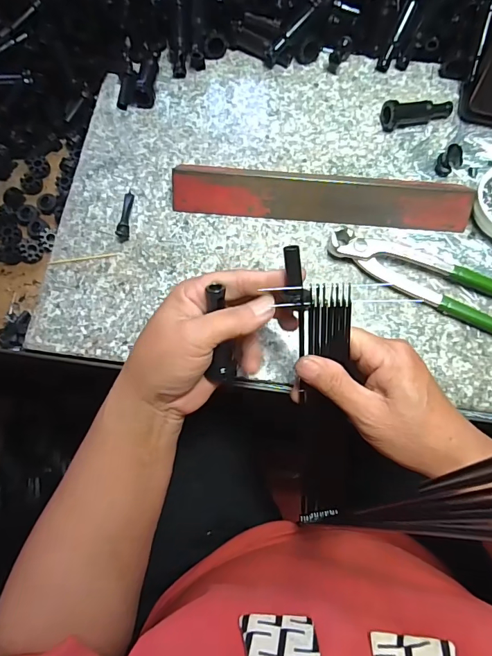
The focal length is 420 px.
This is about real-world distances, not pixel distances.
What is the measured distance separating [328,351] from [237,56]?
1.144ft

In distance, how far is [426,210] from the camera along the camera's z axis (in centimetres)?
37.0

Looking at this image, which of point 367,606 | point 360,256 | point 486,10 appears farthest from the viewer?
point 486,10

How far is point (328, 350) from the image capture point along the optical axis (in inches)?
10.82

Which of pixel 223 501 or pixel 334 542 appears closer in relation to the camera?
pixel 334 542

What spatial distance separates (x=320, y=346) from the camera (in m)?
0.274

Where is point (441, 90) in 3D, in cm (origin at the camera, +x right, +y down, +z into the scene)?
(20.1, -24.4, 43.0)

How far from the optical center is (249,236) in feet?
1.229

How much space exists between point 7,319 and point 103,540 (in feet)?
0.699

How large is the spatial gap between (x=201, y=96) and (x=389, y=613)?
0.457 m

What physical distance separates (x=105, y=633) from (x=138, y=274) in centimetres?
26.3

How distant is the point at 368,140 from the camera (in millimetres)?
408

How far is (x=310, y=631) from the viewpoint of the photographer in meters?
0.226

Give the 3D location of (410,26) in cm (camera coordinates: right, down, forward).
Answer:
(16.2, -29.7, 41.1)

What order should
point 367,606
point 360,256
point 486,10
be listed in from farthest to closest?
point 486,10
point 360,256
point 367,606

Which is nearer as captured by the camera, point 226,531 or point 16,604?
point 16,604

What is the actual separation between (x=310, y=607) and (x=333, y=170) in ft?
1.152

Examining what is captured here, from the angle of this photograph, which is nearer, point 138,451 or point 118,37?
point 138,451

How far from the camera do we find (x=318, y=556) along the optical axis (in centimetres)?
32.6

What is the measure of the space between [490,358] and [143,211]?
325 mm

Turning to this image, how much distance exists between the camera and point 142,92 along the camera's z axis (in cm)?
40.2

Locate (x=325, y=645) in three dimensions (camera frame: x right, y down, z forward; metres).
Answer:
(0.042, 0.167, 0.219)

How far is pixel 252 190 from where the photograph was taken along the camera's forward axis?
0.368 meters
